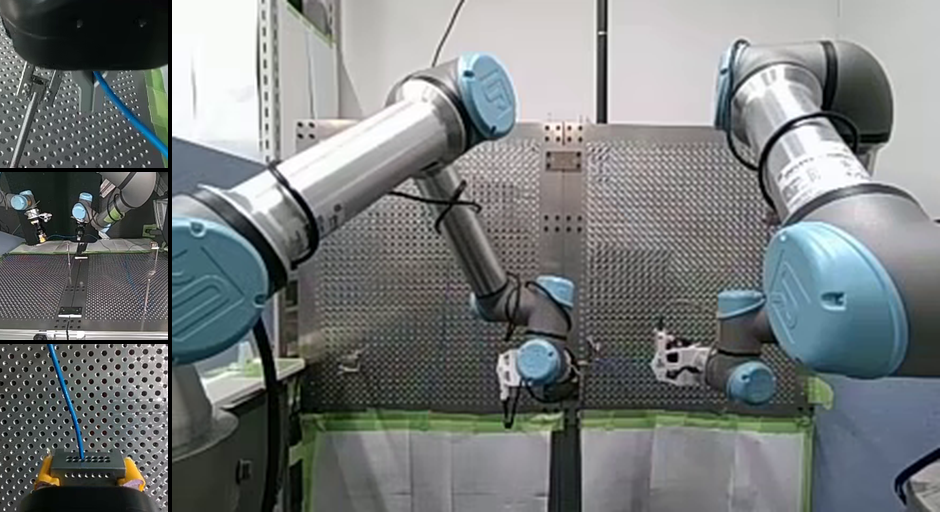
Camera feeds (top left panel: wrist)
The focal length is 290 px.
Input: Tell me the distance between pixel (150,157) and the forked metal clip at (38,84). (in millimeters) Digits only.
Output: 230
Input: Say which is more distant from the camera: the thin steel post at (24,131) or pixel (134,80).
Output: pixel (134,80)
Input: Pixel (150,157) vs the forked metal clip at (38,84), which is nearer the lens?
Output: forked metal clip at (38,84)
